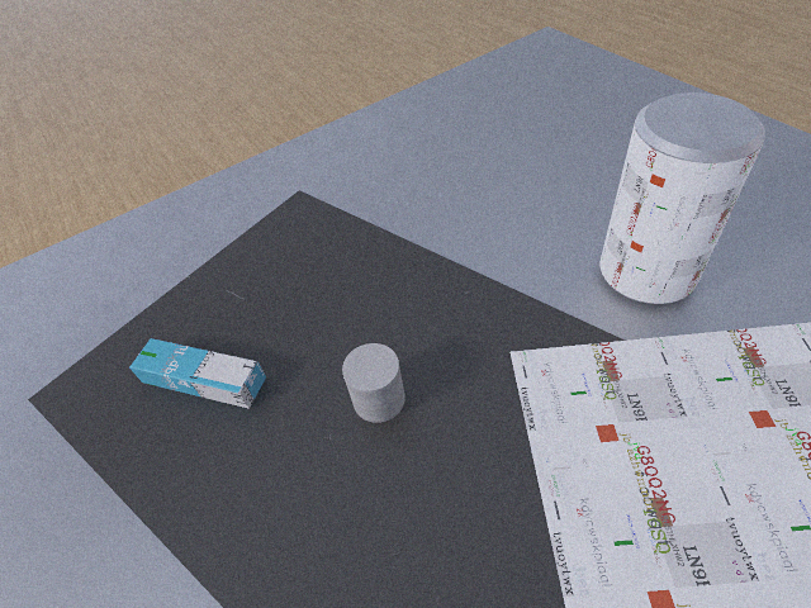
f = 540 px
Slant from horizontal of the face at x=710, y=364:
0°
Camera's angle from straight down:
41°
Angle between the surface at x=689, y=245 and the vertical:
0°
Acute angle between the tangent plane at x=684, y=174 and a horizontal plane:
90°
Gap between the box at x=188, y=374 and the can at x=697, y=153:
9.6 in
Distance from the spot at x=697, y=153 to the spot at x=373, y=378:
8.3 in
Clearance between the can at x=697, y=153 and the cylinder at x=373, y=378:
6.4 in
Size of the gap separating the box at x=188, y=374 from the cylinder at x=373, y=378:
2.5 in
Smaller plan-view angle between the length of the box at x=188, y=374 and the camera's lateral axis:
17°
